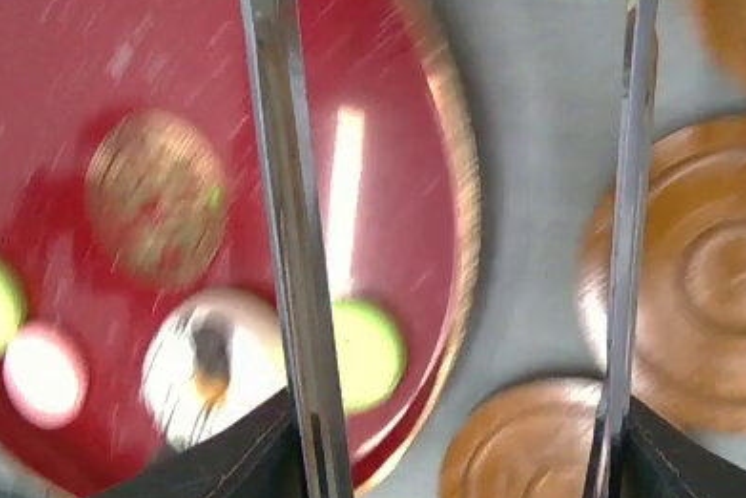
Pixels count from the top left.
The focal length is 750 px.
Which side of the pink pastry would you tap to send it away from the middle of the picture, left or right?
Right.

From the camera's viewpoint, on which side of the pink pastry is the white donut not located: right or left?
Left.

